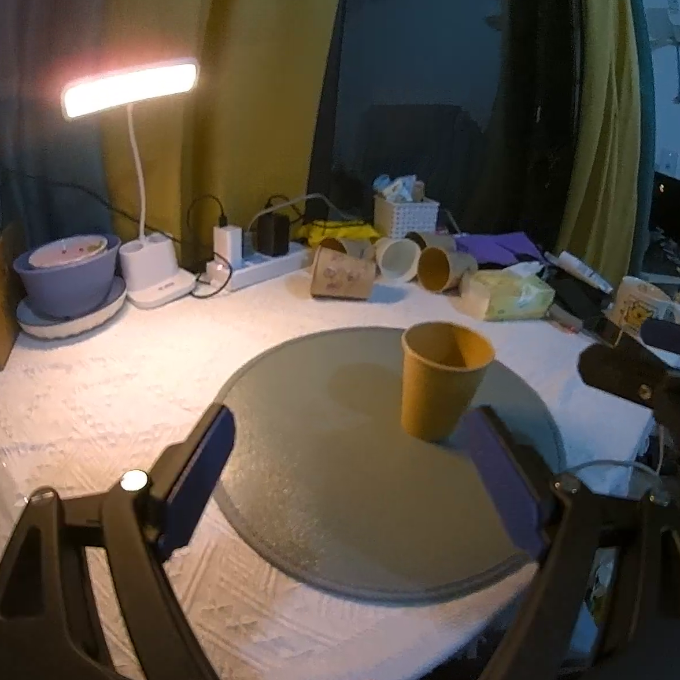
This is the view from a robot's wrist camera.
[request] length the brown paper cup near 344,277 please
Roughly is fine.
[reply] 3 inches.
